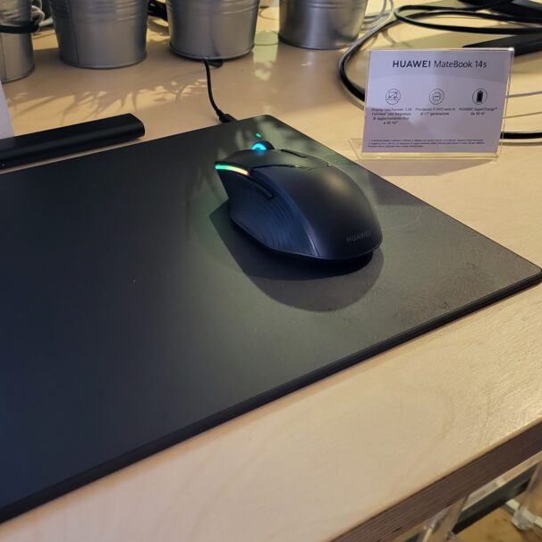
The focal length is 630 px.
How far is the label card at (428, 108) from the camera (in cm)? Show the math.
Edges: (364, 101), (507, 101)
Actual size ≈ 10.9 cm
Apparent size = 507 − 364 = 143 px
Depth = focal length × actual size ÷ apparent size = 630 × 10.9 ÷ 143 = 48.0 cm
